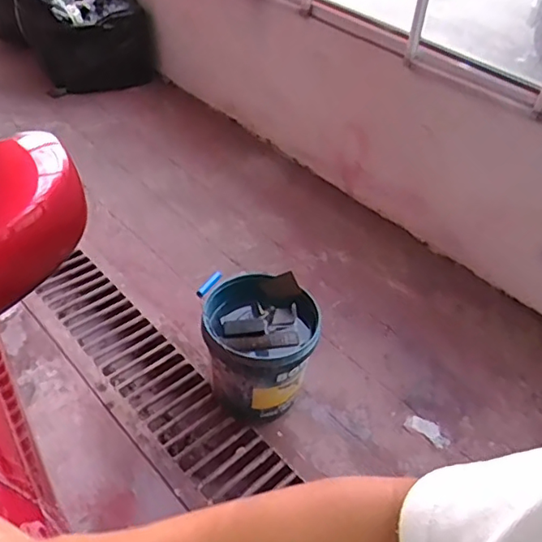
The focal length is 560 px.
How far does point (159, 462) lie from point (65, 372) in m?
0.454

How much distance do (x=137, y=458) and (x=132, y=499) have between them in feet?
0.390

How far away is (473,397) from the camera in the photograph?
1763 mm

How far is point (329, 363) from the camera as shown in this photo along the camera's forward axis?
1.776 meters

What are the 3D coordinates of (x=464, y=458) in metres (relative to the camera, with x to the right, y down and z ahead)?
(0.548, 0.530, 1.586)

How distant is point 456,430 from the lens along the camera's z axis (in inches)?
64.85

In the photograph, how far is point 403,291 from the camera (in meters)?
2.060

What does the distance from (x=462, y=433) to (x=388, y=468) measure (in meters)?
0.287

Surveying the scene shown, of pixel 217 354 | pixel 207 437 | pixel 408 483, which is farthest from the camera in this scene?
pixel 207 437

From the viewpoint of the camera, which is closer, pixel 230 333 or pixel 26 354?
pixel 230 333

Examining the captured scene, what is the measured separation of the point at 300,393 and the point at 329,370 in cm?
11.9

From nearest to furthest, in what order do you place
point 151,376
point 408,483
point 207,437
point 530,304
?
point 408,483 → point 207,437 → point 151,376 → point 530,304

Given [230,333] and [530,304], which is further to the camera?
[530,304]

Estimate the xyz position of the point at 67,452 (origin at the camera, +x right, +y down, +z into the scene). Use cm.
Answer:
(-55.6, 49.6, 153.2)

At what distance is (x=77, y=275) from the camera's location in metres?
2.112

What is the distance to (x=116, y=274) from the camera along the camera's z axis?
2067mm

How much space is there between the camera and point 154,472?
146.4 centimetres

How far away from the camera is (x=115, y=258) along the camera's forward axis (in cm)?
216.8

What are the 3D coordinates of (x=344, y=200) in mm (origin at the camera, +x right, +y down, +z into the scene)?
(338, -327, 2575)

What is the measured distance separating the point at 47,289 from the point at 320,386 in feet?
3.711

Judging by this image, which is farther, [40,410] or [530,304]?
[530,304]

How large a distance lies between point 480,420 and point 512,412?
0.364 feet

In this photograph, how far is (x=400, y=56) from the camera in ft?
6.811
